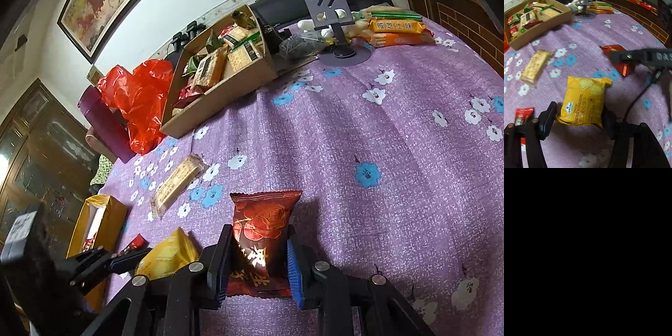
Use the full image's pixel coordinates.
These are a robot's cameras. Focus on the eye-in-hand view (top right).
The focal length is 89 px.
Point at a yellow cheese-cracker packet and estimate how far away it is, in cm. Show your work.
Location: (584, 100)
Edge pixels: (564, 96), (603, 104)
Size in pixels = sqrt((603 - 564)^2 + (104 - 96)^2) = 40 px
Physical size ≈ 5.0 cm
Depth = focal length * physical size / size in pixels = 89 * 5.0 / 40 = 11.1 cm
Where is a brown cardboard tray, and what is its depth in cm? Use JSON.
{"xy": [547, 27], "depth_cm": 20.5}
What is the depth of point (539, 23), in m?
0.179
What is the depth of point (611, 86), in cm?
14.1
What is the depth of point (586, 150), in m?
0.093
